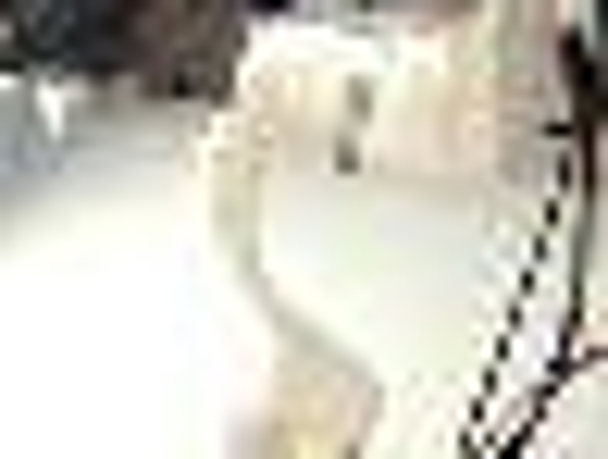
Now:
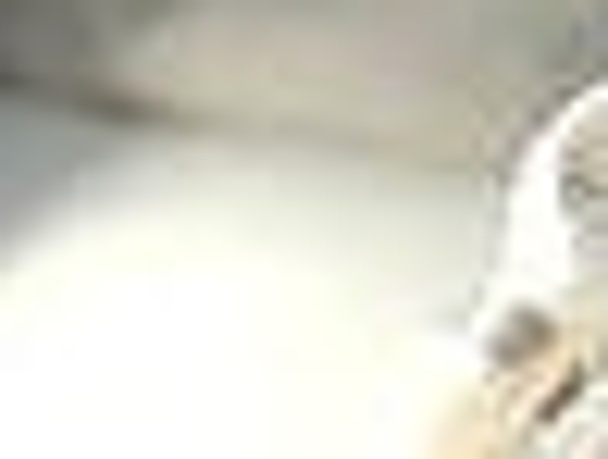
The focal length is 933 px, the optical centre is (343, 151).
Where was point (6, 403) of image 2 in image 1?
out of view
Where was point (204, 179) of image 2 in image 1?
[197, 172]
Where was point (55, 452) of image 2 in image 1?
[39, 441]
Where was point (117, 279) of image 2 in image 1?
[105, 267]
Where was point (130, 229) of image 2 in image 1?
[118, 217]
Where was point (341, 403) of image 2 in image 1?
hidden
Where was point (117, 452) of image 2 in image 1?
[102, 442]
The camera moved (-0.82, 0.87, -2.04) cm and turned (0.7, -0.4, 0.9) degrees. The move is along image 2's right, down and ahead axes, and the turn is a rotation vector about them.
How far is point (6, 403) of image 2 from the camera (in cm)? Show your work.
Match in image 1: out of view, so can't triangulate
Estimated depth ~ 247.9 cm
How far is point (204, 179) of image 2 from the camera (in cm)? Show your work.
Match in image 1: (197, 172)
Lens distortion: small
With the camera's turn undone = (197, 172) rotated by (-0.7, 0.4, -0.9) degrees = (204, 186)
Shift in y = 186 - 179 = 7 px, too small to triangulate
Estimated depth ~ 298.4 cm
